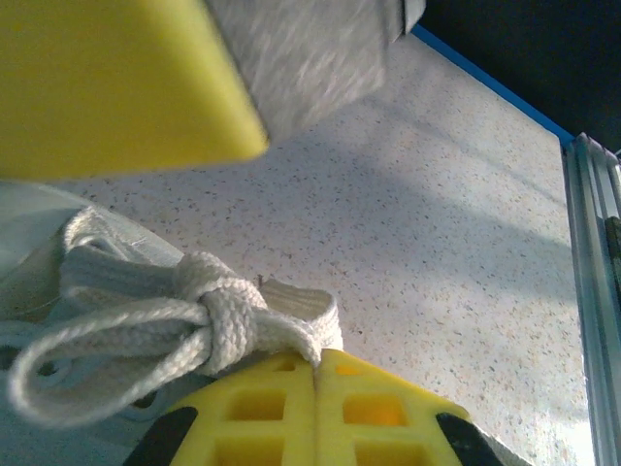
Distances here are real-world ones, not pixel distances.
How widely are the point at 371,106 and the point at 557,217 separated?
230 mm

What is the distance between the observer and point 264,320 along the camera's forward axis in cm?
8.3

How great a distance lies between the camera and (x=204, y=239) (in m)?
0.207

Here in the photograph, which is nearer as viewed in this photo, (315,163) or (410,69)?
(315,163)

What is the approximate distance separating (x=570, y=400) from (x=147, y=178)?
305 millimetres

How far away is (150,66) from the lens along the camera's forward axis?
1.59 inches

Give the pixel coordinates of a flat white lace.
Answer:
(296,313)

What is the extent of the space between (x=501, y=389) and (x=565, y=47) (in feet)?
1.732

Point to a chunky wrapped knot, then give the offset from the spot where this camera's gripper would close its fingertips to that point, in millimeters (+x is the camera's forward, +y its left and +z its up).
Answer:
[225, 313], offset (-13, 19, 17)

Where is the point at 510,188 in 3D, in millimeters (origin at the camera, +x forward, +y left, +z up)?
(388, -207, 45)

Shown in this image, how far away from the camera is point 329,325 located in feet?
0.310

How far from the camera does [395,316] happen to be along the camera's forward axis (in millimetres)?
231

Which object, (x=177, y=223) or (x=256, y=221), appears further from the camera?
(x=256, y=221)

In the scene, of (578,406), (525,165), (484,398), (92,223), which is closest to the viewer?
(92,223)

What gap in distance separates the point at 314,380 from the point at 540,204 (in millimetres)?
407

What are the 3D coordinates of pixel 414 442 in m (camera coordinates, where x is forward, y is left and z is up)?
(0.057, -0.016, -0.032)

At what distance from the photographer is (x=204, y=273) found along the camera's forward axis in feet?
0.282

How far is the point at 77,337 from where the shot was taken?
77 mm

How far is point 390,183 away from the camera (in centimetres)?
30.6
